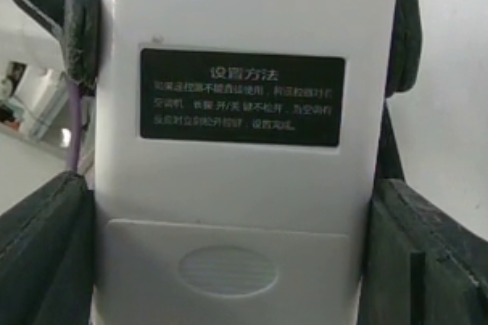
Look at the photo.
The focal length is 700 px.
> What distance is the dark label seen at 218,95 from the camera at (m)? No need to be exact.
I'd estimate 0.13 m.
